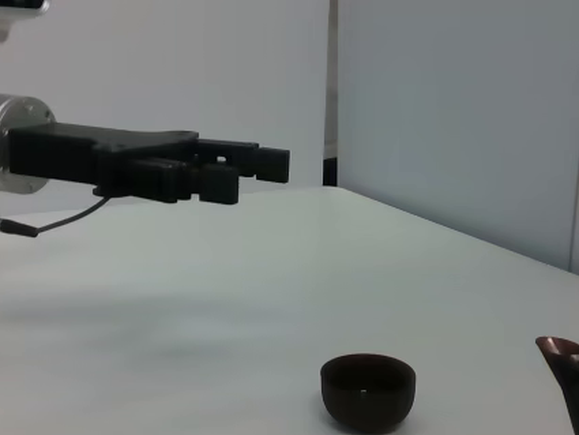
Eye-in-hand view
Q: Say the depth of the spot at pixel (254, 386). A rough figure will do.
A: approx. 48 centimeters
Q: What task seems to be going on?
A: Possibly pouring into a small bowl
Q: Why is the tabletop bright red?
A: The tabletop isn't red; it's white.
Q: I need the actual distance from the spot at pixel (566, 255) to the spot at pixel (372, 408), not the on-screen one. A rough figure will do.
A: approx. 37 centimeters
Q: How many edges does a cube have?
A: Twelve
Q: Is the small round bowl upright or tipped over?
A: Upright
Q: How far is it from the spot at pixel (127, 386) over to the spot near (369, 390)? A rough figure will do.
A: approx. 14 centimeters
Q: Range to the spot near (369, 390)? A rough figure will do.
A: approx. 46 centimeters
